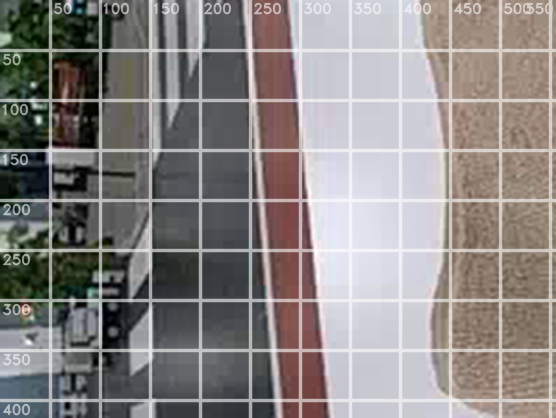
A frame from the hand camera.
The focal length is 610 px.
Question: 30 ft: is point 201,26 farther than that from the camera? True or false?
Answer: False

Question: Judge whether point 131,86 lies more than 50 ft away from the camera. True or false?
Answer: False

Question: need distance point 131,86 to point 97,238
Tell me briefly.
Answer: Point 131,86 and point 97,238 sit about 7 ft from each other.

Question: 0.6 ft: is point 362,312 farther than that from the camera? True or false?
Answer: True

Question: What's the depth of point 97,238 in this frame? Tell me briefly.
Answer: In this image, the depth of point 97,238 is roughly 27 ft.

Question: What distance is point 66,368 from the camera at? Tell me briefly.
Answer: From where the picture was taken, point 66,368 is about 27 ft away.

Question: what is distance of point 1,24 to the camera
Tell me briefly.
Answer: In camera coordinates, point 1,24 has a depth of 26 ft.

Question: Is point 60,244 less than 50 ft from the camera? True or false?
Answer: True

